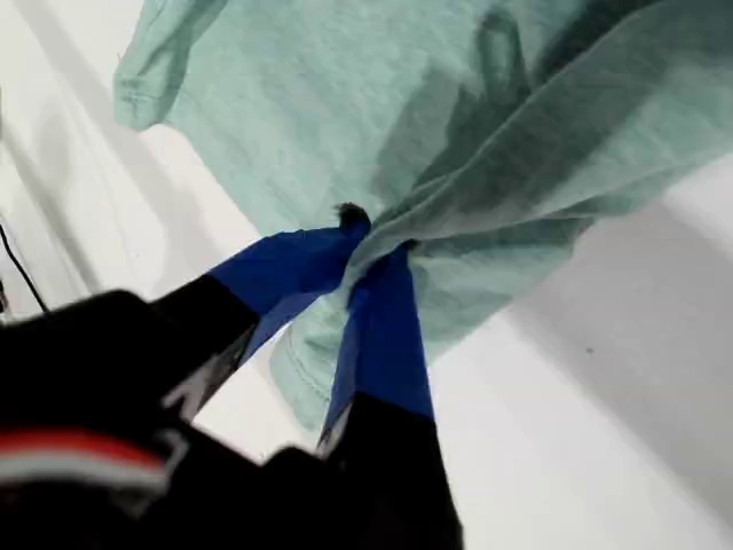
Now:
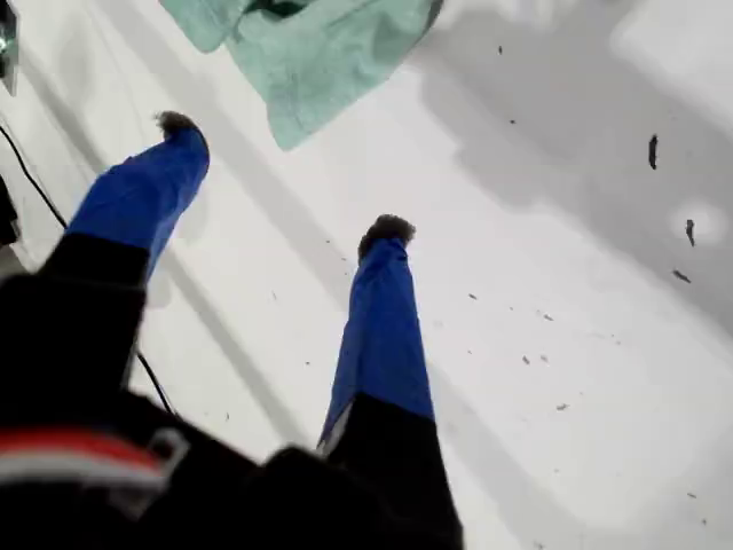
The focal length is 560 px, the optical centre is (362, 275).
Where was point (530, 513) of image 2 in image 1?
out of view
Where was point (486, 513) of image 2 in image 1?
out of view
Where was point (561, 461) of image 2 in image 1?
out of view
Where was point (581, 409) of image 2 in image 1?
out of view
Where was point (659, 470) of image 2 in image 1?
out of view
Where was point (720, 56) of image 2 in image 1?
out of view
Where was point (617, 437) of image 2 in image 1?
out of view
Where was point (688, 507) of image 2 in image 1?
out of view
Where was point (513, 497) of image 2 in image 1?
out of view
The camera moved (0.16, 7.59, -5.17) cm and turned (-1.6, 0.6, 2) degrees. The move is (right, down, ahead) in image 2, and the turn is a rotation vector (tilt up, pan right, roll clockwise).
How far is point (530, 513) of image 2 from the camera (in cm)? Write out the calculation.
Same point in image 1: out of view, so can't triangulate
Depth ~ 27.3 cm
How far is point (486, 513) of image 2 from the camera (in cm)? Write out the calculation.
Same point in image 1: out of view, so can't triangulate
Depth ~ 29.4 cm
